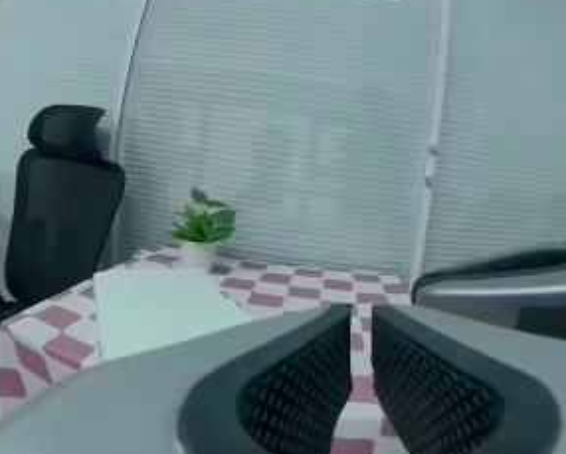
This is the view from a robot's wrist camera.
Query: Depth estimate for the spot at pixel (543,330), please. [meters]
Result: 0.10
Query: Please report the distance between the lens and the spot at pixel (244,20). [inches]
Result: 35
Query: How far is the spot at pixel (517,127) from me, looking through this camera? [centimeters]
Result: 79
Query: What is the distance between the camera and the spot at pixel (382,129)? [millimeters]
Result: 884
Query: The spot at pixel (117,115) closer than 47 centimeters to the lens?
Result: Nope.
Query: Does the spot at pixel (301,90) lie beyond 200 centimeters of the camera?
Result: Nope.
